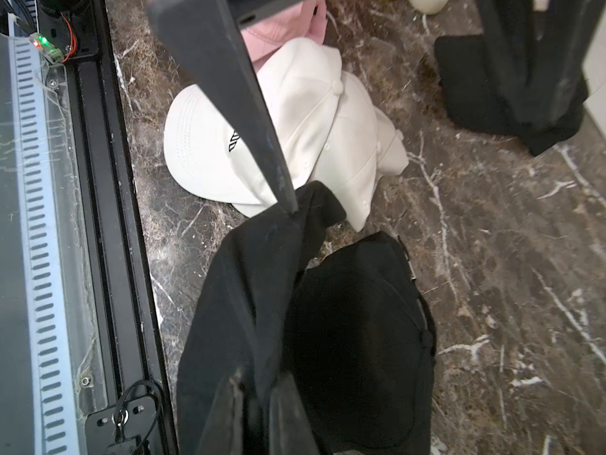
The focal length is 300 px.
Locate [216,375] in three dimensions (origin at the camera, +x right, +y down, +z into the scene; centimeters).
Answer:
(-3.0, 4.7, 9.8)

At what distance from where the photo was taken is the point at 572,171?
0.510 meters

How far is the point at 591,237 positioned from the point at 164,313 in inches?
23.04

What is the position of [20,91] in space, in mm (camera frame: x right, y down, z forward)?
(-374, -168, 332)

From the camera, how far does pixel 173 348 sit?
12.30 inches

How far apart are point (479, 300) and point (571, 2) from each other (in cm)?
37.7

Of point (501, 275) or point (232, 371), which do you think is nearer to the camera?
point (232, 371)

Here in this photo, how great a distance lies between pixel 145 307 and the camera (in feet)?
1.031

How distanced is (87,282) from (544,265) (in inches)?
22.89

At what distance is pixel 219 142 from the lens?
1.137 feet

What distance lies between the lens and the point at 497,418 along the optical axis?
1.260 ft

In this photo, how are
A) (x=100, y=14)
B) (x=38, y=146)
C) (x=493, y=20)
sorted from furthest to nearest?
(x=100, y=14) → (x=38, y=146) → (x=493, y=20)

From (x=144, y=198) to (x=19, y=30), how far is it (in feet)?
0.983

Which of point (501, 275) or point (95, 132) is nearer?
point (95, 132)

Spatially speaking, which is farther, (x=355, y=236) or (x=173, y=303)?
(x=355, y=236)

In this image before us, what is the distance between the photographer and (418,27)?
0.519 m

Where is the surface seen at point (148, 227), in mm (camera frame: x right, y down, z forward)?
(-191, 0, 336)

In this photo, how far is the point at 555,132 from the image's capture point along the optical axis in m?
0.482

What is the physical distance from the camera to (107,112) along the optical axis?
1.190 ft

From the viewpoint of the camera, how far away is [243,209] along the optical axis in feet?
1.198

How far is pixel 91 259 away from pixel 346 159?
0.991ft

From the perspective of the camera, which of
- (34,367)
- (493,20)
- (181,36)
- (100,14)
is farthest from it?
(100,14)

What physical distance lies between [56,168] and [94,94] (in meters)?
0.109
